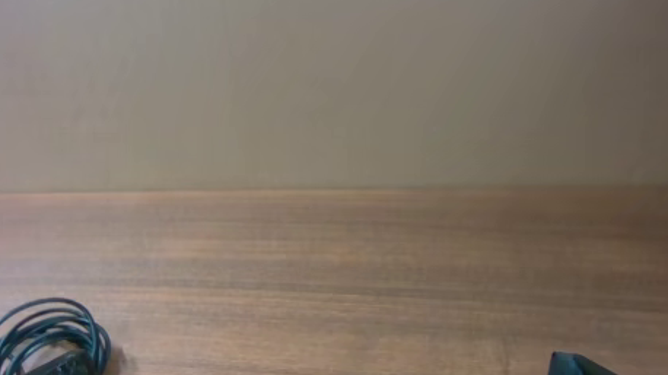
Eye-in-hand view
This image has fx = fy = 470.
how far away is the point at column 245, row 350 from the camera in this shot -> 36.4 cm
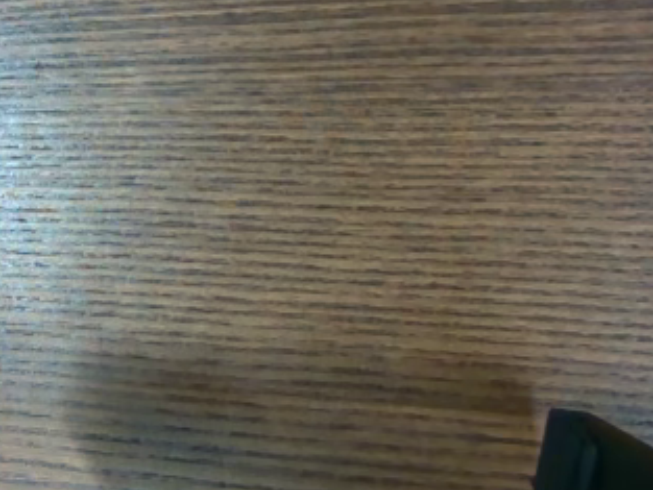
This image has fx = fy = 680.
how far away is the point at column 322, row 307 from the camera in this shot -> 11.3 cm
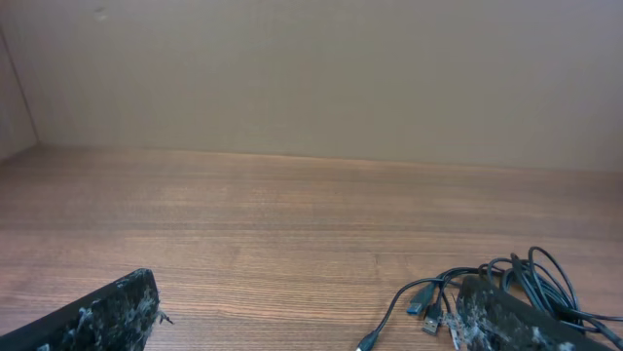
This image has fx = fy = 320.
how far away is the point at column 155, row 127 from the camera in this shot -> 61.2 cm
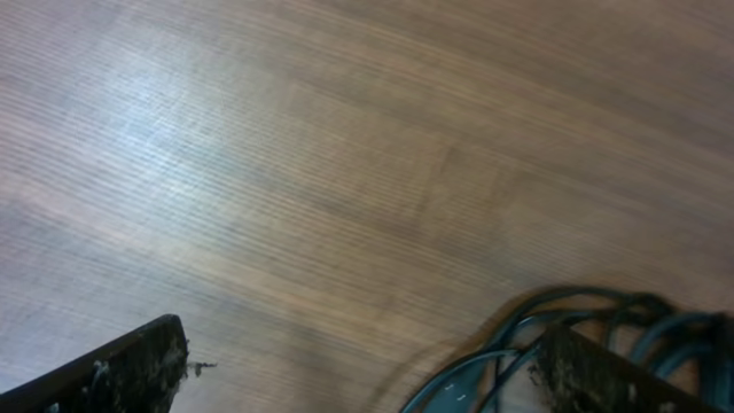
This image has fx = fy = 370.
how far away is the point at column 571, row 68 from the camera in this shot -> 19.0 cm
